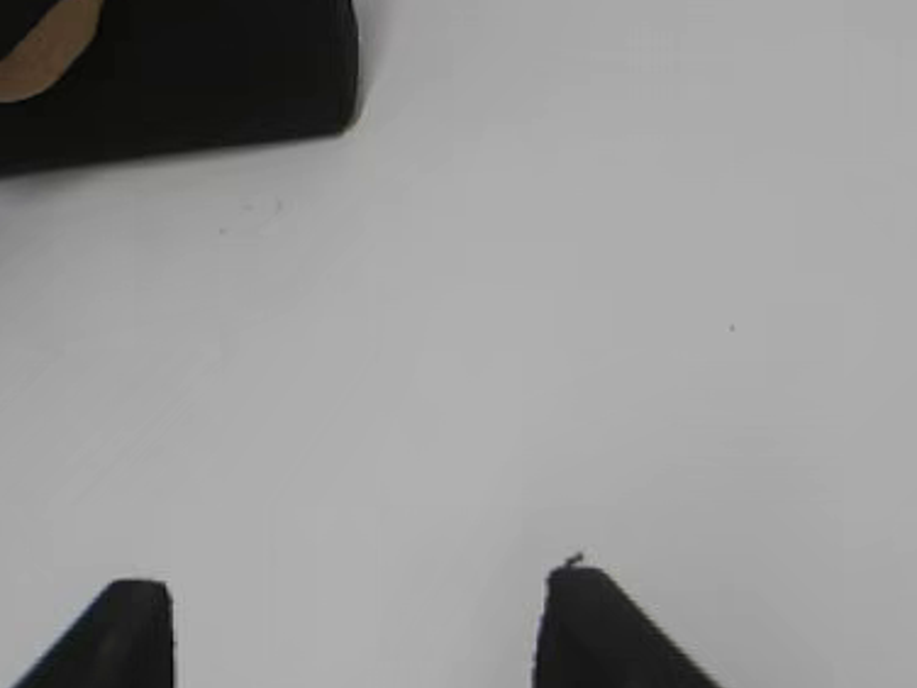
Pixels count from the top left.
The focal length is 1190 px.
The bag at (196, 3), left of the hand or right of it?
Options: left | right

left

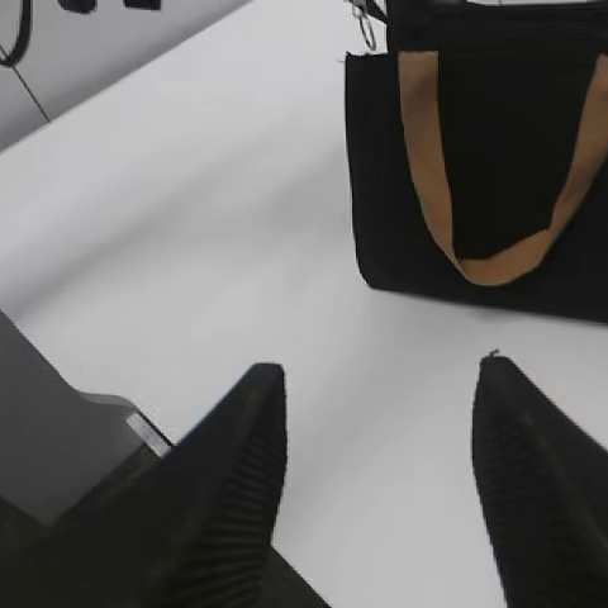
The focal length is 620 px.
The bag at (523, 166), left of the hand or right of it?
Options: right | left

right

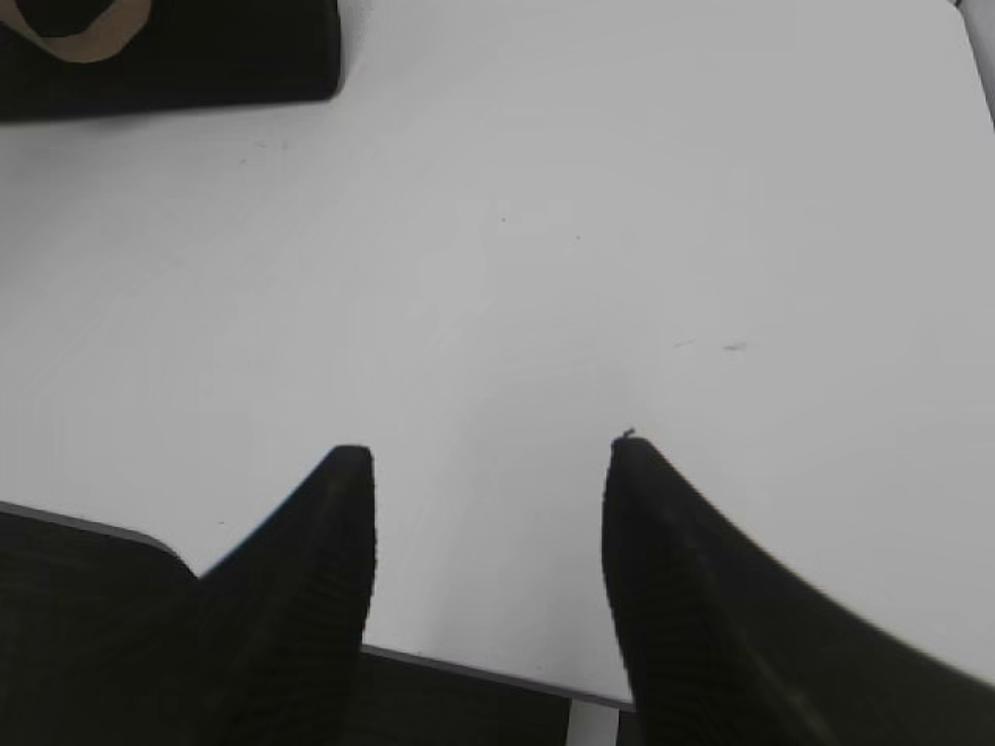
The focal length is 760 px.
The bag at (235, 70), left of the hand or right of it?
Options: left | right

left

